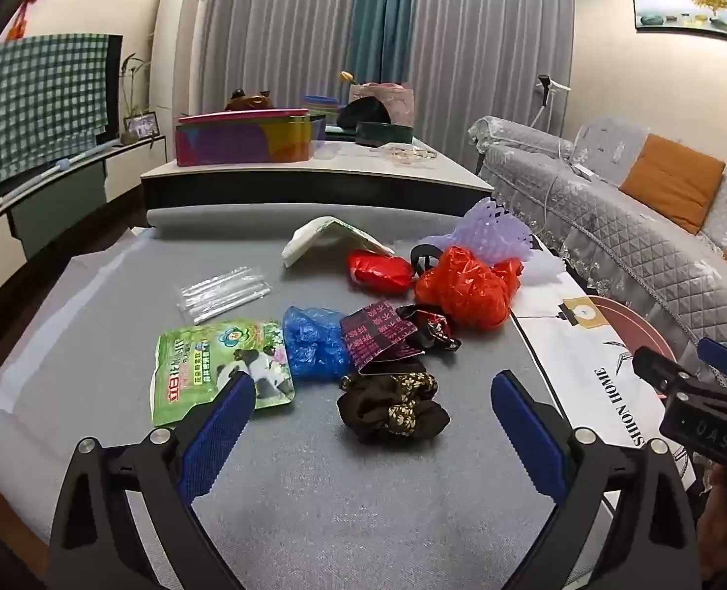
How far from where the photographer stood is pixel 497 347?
27.1 cm

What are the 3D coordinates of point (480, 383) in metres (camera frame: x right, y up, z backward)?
(0.098, -0.075, -0.233)

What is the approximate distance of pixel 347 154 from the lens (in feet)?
1.726

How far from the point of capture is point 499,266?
0.303m

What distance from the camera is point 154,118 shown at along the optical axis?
4.196 ft

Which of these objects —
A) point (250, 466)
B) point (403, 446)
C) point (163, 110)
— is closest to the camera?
point (250, 466)

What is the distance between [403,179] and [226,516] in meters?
0.430

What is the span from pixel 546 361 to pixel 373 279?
19.8 cm

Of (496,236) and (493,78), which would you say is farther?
(493,78)

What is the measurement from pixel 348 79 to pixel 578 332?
94.7 centimetres

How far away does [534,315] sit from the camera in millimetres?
311

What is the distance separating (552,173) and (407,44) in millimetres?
1506

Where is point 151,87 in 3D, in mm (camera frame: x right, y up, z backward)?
(-1397, 1327, -1241)

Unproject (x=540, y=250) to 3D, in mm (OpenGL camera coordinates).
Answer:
(284, 71, -423)

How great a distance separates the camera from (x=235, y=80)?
5.522ft

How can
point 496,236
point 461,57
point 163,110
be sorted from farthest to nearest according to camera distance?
point 461,57
point 163,110
point 496,236

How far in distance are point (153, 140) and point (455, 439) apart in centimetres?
195.1

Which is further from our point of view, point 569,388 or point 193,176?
point 193,176

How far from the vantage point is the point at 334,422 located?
197 mm

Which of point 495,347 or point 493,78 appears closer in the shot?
point 495,347

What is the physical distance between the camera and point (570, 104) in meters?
1.629

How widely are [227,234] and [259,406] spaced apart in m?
0.305

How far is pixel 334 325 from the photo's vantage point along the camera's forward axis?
25.7 centimetres
